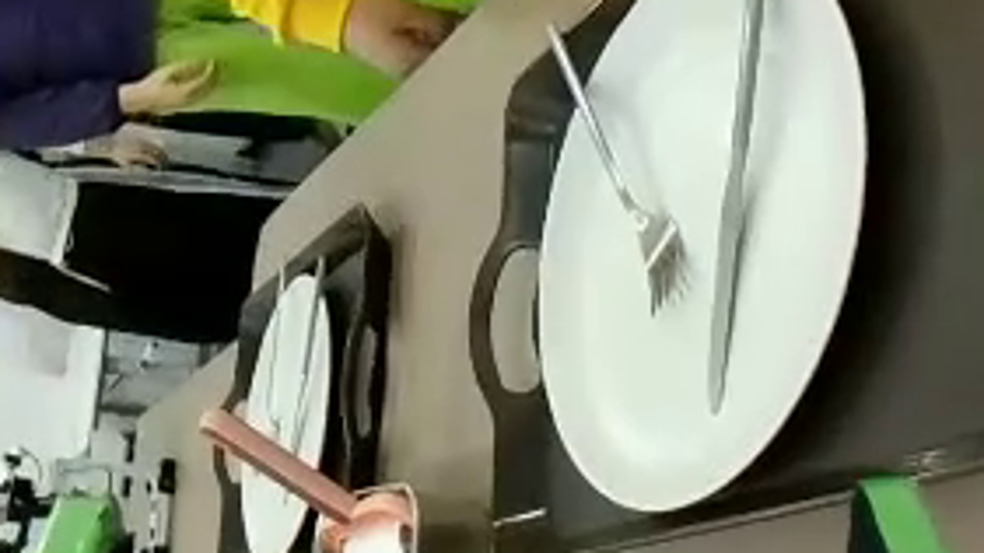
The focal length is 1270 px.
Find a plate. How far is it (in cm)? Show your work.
Location: (625, 372)
Endpoints: (640, 510), (738, 52)
Span in pixels = √((738 - 640)² + (510 - 52)²) = 468 px
Actual span ≈ 21.1 cm
Distance from the camera = focal length · actual span / span in pixels = 1270 · 21.1 / 468 = 57.3 cm
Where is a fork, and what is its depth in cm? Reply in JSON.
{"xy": [656, 232], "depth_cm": 60.5}
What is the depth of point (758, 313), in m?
0.523
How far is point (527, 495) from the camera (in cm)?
68.2
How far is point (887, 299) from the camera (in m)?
0.460
